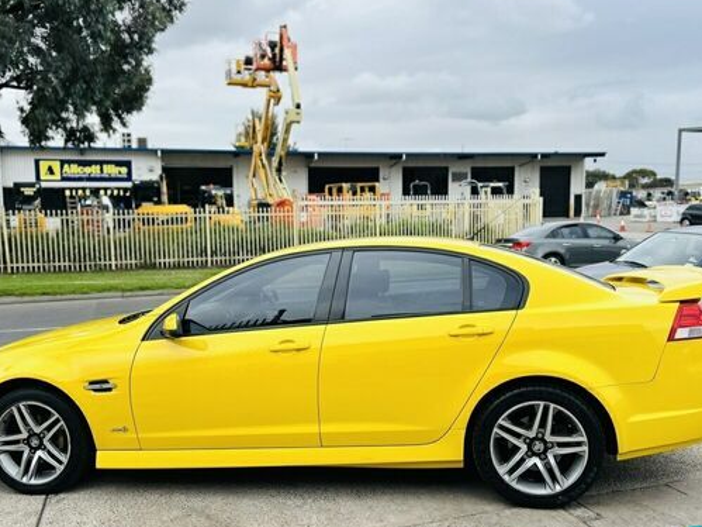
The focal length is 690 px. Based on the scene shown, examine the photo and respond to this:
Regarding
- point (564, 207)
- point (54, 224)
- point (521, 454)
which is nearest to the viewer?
point (521, 454)

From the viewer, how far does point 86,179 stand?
31517mm

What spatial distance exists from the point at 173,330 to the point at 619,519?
2.70 meters

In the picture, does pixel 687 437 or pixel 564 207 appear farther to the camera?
pixel 564 207

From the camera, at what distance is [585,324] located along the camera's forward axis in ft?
12.6

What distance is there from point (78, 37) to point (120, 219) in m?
4.89

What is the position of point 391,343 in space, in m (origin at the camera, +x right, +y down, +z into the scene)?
(0.23, 0.45, 3.87)

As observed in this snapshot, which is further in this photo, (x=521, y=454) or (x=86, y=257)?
(x=86, y=257)

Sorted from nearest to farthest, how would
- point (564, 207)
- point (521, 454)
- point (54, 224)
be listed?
point (521, 454) → point (54, 224) → point (564, 207)

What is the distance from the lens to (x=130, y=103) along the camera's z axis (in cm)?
2195

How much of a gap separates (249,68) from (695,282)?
2634cm

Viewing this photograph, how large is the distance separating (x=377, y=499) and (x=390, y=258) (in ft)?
4.67

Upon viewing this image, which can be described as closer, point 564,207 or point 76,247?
point 76,247

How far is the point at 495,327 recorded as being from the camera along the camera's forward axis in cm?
386

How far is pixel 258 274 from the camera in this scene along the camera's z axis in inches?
166

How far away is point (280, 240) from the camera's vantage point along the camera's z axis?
821 inches

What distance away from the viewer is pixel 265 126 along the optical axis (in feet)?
98.3

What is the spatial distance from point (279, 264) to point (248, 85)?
25483mm

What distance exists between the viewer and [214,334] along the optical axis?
4.04 metres

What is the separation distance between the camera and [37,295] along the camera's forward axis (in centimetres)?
1416

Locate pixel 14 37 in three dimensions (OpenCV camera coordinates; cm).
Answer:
(-799, -536, 1637)

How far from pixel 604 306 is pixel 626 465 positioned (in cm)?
125

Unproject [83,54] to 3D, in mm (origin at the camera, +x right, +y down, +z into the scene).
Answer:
(-7014, -5477, 18079)
